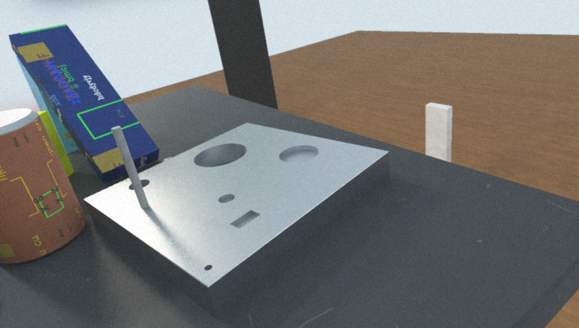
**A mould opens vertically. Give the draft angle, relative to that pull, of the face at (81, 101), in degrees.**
49

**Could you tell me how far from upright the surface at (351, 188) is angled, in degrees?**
0

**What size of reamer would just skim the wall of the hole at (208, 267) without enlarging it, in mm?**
5

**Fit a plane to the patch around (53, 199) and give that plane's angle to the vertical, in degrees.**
0

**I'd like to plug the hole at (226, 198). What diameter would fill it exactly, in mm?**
13

